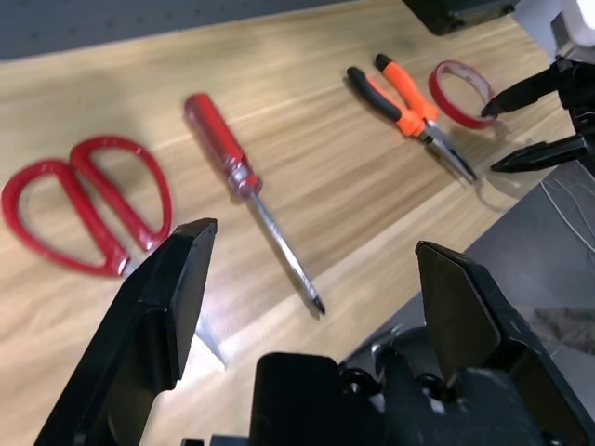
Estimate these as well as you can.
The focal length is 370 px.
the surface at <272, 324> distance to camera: 9 in
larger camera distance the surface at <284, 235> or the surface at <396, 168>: the surface at <396, 168>
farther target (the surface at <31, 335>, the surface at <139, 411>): the surface at <31, 335>
